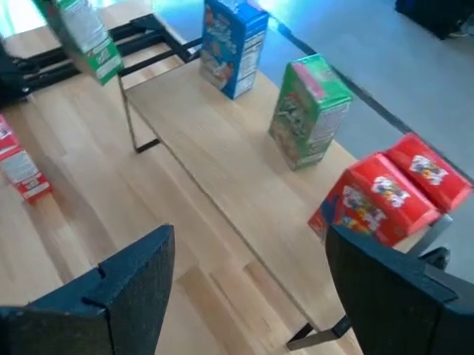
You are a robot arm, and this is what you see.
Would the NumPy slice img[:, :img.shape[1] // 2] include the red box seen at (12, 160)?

yes

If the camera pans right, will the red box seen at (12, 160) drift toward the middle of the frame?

no

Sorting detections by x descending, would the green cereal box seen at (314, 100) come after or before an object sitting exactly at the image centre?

before

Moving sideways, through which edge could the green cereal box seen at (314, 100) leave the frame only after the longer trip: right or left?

left

